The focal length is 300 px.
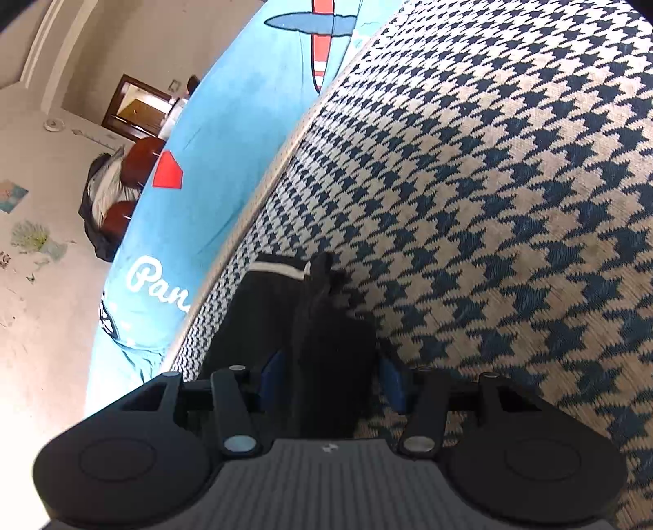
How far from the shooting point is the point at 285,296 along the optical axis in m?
0.207

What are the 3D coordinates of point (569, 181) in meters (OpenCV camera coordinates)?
(0.111, -0.047, 0.102)

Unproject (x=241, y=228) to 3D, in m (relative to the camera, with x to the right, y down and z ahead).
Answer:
(-0.122, -0.076, 0.407)

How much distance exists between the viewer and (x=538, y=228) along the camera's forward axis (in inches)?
4.40

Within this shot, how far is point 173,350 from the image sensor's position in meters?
0.505

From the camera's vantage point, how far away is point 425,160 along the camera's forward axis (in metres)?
0.183

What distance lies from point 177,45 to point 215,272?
160.16 inches

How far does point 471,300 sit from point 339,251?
4.62 inches

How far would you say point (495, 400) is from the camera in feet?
0.225

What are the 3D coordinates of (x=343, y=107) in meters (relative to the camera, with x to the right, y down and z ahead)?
(0.016, -0.202, 0.310)

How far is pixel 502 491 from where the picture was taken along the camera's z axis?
3.8 centimetres

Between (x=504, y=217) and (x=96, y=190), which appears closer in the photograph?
(x=504, y=217)

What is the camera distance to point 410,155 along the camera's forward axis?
19.6 cm

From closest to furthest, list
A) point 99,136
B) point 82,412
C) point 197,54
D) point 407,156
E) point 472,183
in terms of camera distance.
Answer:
point 472,183 → point 407,156 → point 82,412 → point 99,136 → point 197,54

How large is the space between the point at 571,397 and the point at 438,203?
12.4 cm

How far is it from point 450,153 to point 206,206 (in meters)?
0.362

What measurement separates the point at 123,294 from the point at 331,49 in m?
0.530

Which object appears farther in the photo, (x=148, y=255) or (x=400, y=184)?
(x=148, y=255)

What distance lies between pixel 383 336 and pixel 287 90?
14.30 inches

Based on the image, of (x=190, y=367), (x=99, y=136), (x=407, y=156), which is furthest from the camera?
(x=99, y=136)

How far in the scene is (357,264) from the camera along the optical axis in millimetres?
207

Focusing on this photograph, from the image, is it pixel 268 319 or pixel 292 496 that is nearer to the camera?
pixel 292 496

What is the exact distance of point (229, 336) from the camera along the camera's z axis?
0.810ft
